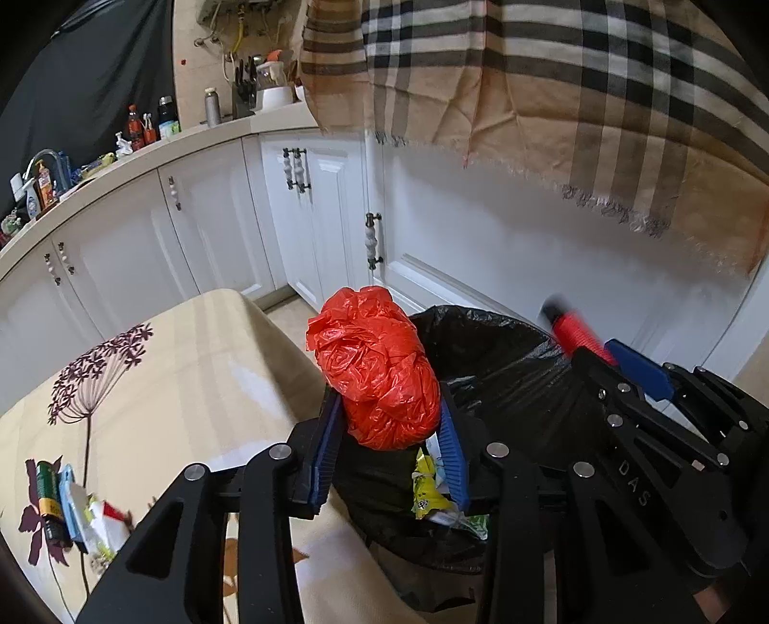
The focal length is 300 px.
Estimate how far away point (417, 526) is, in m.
0.24
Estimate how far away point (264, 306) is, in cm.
117.5
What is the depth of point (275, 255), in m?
1.07
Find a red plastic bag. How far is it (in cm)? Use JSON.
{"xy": [369, 352], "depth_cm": 10.9}
